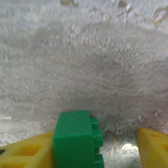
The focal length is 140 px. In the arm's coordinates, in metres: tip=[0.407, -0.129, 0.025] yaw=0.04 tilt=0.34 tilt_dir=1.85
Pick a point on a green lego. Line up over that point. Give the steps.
Green lego: at (76, 140)
Where the gripper would land: (101, 135)
Gap right in the image ≈ -0.010 m
Gap up in the image ≈ 0.010 m, ignoring height (the point only appears below the landing spot because of the viewpoint)
Image right, in the arm's axes = (cos(yaw), sin(yaw)) = (cos(0.04), sin(0.04)) = (0.999, 0.040)
Image up, in the arm's axes = (-sin(yaw), cos(yaw)) = (-0.040, 0.999)
Move = gap right × image right + gap up × image up = -0.010 × (0.999, 0.040) + 0.010 × (-0.040, 0.999) = (-0.010, 0.010) m
Target = tip + move = (0.407, -0.129) + (-0.010, 0.010) = (0.397, -0.119) m
Length of the move = √((-0.010)² + 0.010²) = 0.014 m
Lined up to begin with (within 0.02 m)? 0.014 < 0.02, so yes
